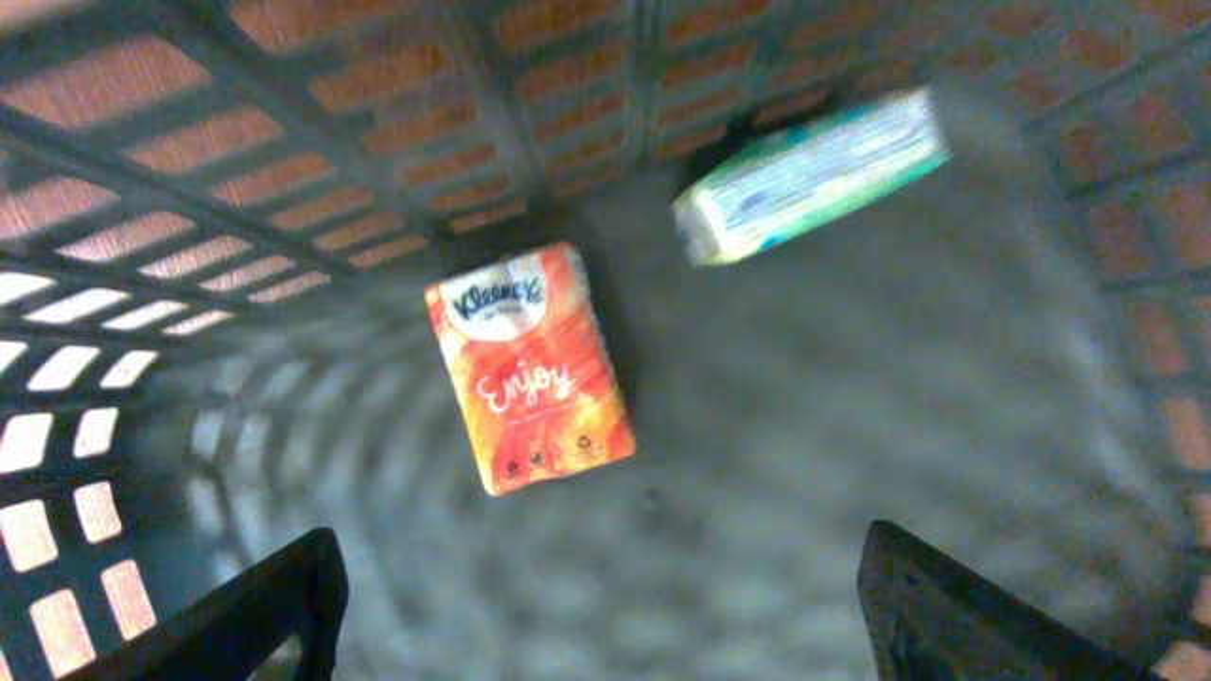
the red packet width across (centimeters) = 5.1
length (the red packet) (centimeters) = 7.4
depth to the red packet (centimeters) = 20.6
